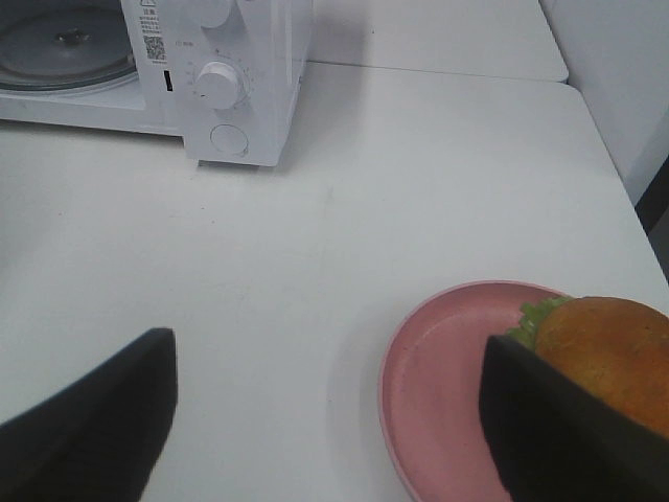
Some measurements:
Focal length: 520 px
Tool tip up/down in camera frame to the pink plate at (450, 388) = Down
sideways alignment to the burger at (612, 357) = 15.4 cm to the right
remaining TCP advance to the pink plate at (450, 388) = 20.7 cm
